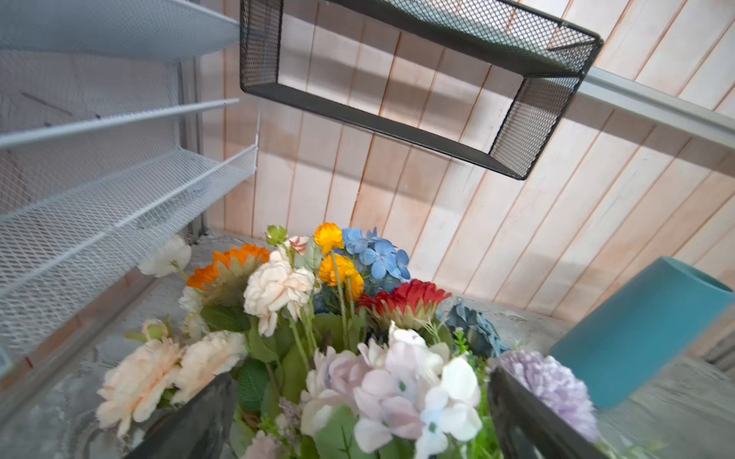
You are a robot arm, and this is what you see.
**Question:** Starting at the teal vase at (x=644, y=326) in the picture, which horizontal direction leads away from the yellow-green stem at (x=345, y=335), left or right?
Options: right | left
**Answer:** right

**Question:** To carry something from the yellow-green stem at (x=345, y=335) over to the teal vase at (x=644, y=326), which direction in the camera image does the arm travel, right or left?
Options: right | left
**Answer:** right

